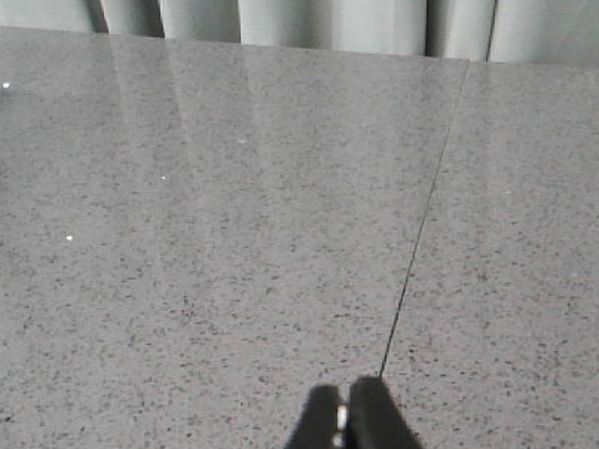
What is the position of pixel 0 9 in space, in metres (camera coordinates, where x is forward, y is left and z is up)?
(0.823, 0.322, 0.232)

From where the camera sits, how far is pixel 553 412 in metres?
0.335

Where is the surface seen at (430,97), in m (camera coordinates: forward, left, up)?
(0.628, -0.113, 0.110)

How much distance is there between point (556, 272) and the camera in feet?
1.378

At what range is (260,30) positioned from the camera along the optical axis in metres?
0.745

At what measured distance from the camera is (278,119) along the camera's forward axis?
607mm

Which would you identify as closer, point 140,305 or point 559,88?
point 140,305

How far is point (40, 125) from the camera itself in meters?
0.618

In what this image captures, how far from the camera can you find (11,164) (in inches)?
22.22

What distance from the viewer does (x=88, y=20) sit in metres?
0.805

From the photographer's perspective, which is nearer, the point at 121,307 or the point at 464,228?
the point at 121,307

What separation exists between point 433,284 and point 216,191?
0.585 feet

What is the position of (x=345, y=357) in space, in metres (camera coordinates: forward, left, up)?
(0.374, -0.024, -0.068)

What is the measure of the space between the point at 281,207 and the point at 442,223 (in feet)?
0.354

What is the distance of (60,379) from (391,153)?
0.289m

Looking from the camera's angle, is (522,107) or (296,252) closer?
(296,252)

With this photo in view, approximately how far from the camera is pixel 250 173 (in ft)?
1.756

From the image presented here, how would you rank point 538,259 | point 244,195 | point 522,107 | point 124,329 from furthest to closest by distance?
point 522,107
point 244,195
point 538,259
point 124,329

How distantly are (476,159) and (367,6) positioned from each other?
0.236m

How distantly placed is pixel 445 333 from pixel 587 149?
0.776ft

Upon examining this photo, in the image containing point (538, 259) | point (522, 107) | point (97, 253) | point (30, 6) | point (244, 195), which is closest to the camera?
point (538, 259)

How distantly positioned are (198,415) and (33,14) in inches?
23.86

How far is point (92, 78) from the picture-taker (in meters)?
0.696
